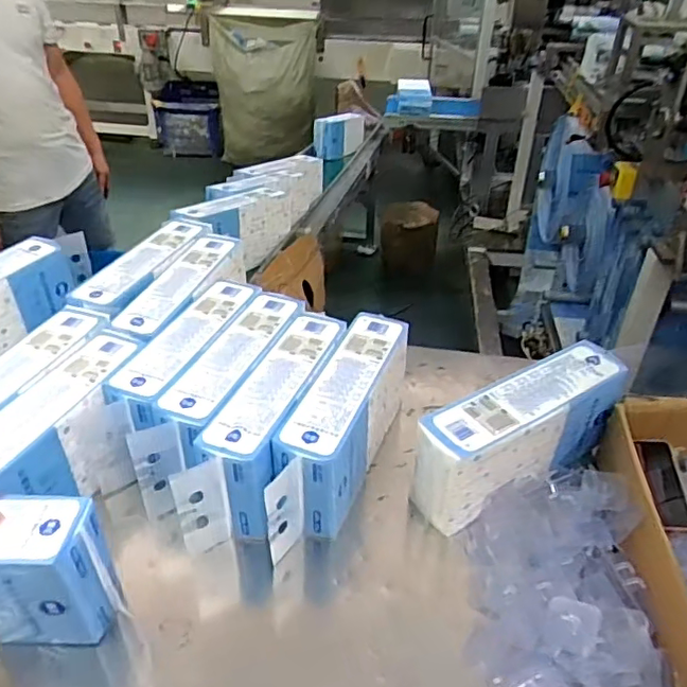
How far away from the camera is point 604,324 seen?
5.343 ft

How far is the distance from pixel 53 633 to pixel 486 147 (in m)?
2.415

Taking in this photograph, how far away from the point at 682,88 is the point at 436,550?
90.4cm

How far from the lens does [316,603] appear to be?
0.853 metres

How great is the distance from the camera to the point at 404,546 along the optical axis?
0.865m

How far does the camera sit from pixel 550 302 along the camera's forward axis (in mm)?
2171

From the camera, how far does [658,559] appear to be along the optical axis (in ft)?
2.298

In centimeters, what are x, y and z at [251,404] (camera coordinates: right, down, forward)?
(-12.1, 8.1, 80.0)

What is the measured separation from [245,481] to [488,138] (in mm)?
2231

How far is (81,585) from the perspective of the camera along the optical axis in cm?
65.4

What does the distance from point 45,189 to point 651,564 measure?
1678 mm

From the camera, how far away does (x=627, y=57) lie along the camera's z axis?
1378 millimetres

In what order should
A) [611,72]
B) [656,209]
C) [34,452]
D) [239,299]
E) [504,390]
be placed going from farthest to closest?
[611,72], [656,209], [239,299], [504,390], [34,452]

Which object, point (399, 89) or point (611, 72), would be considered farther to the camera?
point (399, 89)

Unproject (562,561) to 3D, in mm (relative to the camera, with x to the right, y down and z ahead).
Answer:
(273, 271, 753)

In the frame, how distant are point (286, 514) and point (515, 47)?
7.644 feet

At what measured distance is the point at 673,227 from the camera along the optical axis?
3.651ft

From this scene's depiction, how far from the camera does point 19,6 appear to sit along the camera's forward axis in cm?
145.2

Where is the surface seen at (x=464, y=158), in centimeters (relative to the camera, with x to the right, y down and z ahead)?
(55.0, -83.9, 274.0)

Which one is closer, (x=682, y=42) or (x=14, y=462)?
(x=14, y=462)

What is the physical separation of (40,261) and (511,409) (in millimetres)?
849

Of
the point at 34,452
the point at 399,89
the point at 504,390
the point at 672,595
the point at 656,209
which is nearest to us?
the point at 672,595

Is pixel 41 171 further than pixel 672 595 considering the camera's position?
Yes
